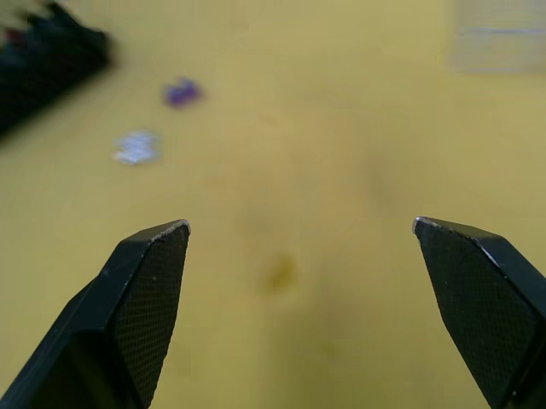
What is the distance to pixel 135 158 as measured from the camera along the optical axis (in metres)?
0.169

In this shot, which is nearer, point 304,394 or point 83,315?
point 83,315

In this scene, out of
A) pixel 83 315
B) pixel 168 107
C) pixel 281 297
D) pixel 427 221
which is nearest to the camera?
pixel 83 315

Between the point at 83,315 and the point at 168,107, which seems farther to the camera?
the point at 168,107

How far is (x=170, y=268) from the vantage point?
0.085 meters

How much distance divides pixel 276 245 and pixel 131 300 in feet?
0.245

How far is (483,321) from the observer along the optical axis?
0.230 ft

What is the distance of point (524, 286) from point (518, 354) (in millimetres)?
12

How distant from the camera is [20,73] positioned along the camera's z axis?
0.186 metres

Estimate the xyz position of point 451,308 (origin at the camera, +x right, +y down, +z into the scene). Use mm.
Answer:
(44, 27, 82)

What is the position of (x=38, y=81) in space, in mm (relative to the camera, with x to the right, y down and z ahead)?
(-139, -71, 193)

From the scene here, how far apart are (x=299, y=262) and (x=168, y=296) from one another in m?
0.057

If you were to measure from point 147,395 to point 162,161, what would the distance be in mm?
118

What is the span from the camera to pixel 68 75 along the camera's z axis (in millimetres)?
200

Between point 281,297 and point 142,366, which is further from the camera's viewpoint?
point 281,297

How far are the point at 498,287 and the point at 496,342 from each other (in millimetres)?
11

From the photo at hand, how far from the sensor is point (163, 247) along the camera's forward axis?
8.1cm

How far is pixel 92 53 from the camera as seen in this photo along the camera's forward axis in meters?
0.202

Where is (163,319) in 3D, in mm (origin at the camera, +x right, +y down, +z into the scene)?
(-26, 28, 78)

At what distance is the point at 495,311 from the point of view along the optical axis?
6.6 cm

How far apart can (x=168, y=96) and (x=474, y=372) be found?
0.182m

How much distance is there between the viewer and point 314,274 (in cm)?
12.4

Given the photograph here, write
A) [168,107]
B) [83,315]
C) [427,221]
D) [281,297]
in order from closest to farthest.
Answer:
[83,315], [427,221], [281,297], [168,107]
